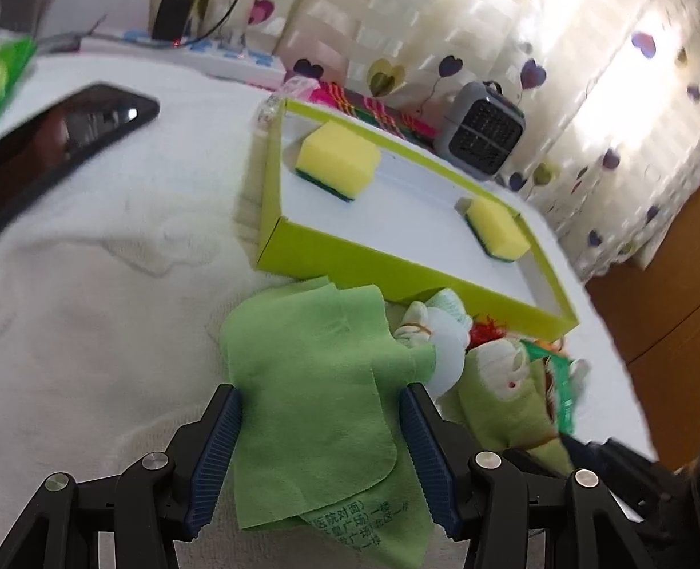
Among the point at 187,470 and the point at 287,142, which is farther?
the point at 287,142

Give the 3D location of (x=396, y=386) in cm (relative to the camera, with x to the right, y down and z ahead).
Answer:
(1.6, 3.4, 11.6)

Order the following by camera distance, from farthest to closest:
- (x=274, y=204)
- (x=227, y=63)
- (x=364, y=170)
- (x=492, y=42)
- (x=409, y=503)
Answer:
(x=492, y=42), (x=227, y=63), (x=364, y=170), (x=274, y=204), (x=409, y=503)

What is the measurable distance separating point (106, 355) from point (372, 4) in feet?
1.716

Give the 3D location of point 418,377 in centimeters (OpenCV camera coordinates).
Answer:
(2.5, 3.3, 12.1)

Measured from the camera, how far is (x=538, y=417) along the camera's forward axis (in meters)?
0.151

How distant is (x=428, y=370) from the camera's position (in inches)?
4.90

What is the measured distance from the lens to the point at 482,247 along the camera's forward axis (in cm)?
31.7

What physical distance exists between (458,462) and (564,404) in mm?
214

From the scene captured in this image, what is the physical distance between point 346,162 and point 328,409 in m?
0.165

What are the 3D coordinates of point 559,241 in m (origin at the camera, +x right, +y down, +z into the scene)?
(0.639, -0.135, 0.936)

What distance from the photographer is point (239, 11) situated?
34.5 cm

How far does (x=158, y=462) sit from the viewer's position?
0.067 meters

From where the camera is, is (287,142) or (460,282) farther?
(287,142)

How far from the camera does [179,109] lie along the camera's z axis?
23.0cm

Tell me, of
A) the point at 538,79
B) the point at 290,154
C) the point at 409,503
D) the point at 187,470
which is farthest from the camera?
the point at 538,79

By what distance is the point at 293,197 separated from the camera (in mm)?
217

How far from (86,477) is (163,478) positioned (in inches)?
2.13

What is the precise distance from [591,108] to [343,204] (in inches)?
26.75

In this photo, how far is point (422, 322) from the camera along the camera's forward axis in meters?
0.171

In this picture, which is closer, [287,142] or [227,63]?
[287,142]

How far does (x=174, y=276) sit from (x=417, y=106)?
53.2 cm

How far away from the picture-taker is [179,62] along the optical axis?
0.302m
